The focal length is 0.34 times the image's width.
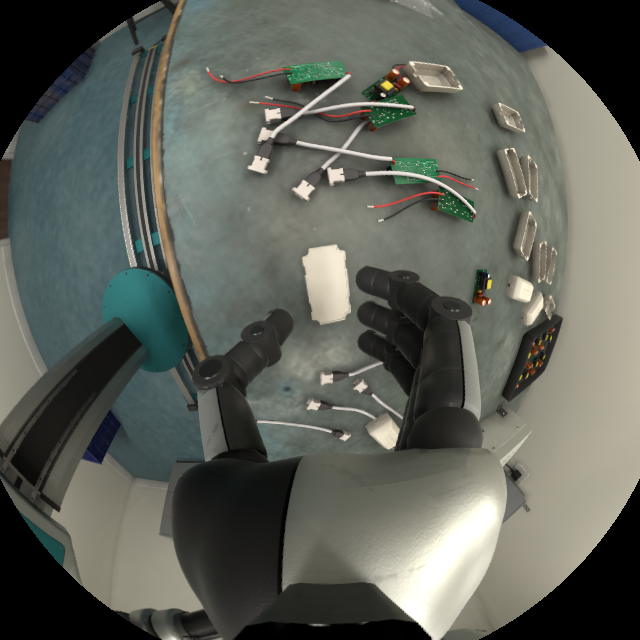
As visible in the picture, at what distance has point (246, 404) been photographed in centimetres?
8.0

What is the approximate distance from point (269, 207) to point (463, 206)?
0.592 feet

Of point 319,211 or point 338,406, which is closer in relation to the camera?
point 319,211

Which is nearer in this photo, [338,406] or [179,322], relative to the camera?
[338,406]

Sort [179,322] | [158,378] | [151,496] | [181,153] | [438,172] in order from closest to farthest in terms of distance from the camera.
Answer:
[181,153] < [438,172] < [179,322] < [158,378] < [151,496]

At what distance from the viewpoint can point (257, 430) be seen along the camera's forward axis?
0.236 feet

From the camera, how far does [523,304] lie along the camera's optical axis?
25.7cm

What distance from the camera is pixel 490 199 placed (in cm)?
17.4

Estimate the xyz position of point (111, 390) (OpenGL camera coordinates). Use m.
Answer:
(-0.634, -0.214, -0.409)

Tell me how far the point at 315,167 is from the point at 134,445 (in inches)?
87.84

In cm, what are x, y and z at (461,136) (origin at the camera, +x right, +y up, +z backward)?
(15.8, 20.5, -13.9)

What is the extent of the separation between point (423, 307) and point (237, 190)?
15.1 cm

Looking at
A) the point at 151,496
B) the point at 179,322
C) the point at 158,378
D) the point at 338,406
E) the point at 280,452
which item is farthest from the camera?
the point at 151,496

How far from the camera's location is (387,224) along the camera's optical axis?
0.168 m

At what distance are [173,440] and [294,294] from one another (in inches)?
67.89

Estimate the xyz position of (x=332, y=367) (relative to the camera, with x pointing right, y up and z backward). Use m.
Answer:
(0.013, -0.048, -0.213)

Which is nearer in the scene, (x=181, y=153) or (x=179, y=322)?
(x=181, y=153)

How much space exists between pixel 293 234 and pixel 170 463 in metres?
2.164

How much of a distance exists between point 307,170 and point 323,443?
0.311 metres

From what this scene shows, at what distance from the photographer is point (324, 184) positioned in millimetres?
147

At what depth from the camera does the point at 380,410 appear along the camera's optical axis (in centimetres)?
25.7

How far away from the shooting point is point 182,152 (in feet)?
0.361

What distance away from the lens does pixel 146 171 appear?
57.8 cm
